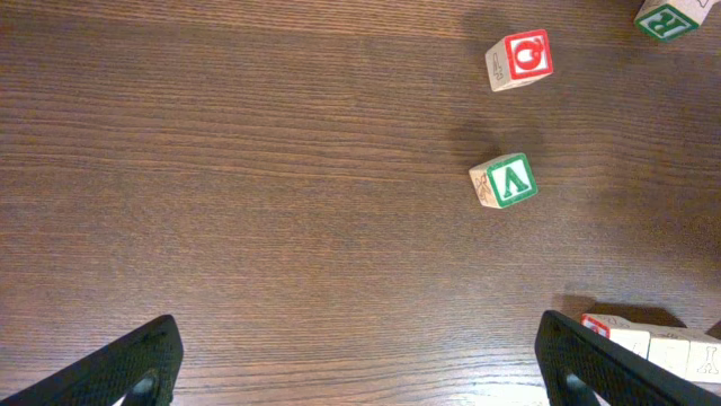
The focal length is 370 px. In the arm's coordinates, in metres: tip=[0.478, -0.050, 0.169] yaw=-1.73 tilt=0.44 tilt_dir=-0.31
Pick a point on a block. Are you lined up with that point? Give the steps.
Block: at (519, 62)
Where the gripper would land: (343, 243)
Gap right in the image ≈ 0.115 m
Gap up in the image ≈ 0.125 m
Image right, in the arm's axes = (cos(yaw), sin(yaw)) = (cos(-1.73), sin(-1.73)) = (-0.159, -0.987)
Image up, in the arm's axes = (-sin(yaw), cos(yaw)) = (0.987, -0.159)
Move = gap right × image right + gap up × image up = 0.115 × (-0.159, -0.987) + 0.125 × (0.987, -0.159) = (0.105, -0.133) m
Target = tip + move = (0.478, -0.050) + (0.105, -0.133) = (0.583, -0.183) m
Length of the move = √(0.105² + (-0.133)²) = 0.169 m
Lined up (within 0.02 m)? 0.169 ≥ 0.02, so no
